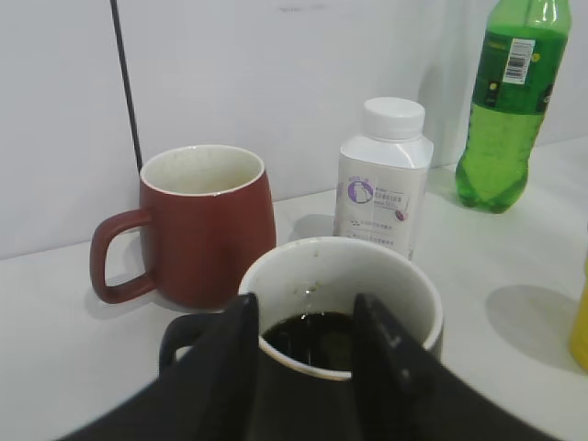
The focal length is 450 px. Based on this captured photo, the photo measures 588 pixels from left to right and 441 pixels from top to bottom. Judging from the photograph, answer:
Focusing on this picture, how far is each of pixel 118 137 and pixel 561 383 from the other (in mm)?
327

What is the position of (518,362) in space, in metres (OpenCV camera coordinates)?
(0.126, 0.089, 0.258)

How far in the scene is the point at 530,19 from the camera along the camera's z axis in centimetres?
34.3

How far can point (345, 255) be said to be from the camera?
212 millimetres

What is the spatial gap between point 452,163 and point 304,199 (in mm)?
191

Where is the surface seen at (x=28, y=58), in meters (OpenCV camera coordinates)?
(-0.172, -0.095, 0.296)

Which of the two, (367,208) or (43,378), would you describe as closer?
(43,378)

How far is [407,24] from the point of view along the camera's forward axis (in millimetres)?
408

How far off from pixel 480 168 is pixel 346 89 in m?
0.14

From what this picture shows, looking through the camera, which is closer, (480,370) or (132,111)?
(480,370)

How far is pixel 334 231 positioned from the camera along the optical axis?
1.039ft

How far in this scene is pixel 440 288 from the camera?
31.4 centimetres

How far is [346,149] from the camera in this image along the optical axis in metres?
0.29

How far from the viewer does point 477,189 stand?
410 mm

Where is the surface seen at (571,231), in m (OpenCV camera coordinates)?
(0.234, 0.023, 0.386)

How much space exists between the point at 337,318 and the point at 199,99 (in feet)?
0.70

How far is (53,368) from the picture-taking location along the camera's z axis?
0.25m

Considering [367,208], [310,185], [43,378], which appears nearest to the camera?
[43,378]

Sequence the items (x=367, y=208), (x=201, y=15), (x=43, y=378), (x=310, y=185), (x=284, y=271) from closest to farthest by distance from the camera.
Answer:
(x=284, y=271), (x=43, y=378), (x=367, y=208), (x=201, y=15), (x=310, y=185)

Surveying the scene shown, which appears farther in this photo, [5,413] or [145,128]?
[145,128]

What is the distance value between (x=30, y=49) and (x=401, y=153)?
24.6cm

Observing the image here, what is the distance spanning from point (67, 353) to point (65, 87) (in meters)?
0.17

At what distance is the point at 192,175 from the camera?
0.32 meters
